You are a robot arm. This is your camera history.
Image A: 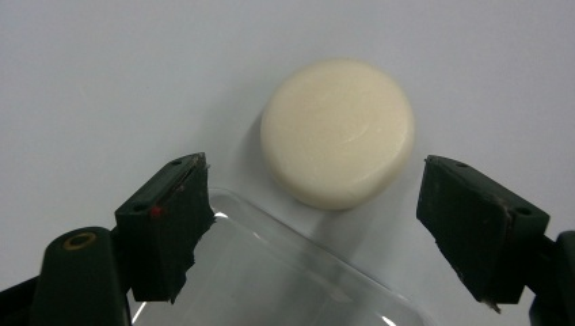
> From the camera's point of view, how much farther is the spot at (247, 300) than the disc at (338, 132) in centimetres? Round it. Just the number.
2
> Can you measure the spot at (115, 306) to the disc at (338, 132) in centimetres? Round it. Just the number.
10
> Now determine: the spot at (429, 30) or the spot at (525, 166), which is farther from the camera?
spot at (429, 30)
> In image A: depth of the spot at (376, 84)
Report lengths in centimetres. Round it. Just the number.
13
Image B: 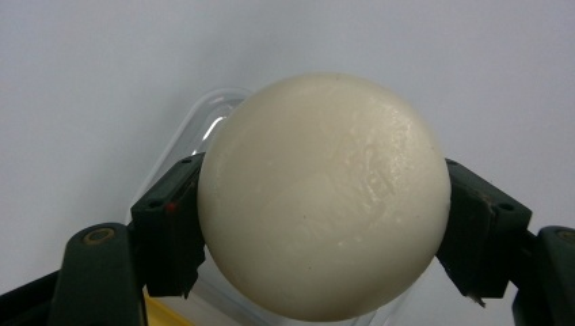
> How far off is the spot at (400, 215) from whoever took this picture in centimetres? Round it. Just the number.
7
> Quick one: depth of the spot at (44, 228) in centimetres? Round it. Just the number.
16
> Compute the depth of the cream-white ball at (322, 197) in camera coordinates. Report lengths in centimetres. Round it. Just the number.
7
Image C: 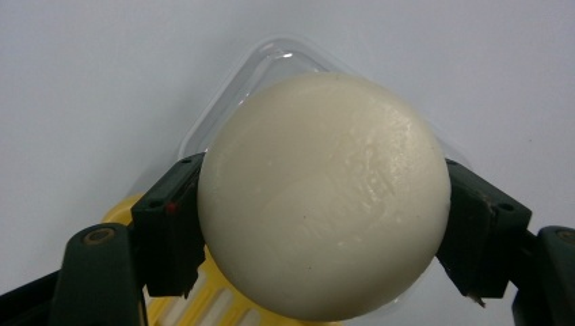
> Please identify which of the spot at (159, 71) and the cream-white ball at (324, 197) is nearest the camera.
cream-white ball at (324, 197)
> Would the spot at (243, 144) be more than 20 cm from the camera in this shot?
nope
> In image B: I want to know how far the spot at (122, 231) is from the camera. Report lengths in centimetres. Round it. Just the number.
7
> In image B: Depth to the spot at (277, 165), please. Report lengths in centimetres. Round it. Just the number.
7
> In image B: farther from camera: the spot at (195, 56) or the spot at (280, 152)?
spot at (195, 56)
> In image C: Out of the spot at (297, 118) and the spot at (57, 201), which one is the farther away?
spot at (57, 201)
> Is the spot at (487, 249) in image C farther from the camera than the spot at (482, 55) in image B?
nope
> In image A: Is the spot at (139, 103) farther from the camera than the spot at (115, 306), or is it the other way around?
spot at (139, 103)
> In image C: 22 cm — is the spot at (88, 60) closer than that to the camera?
yep
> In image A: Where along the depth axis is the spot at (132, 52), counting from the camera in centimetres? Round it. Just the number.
18
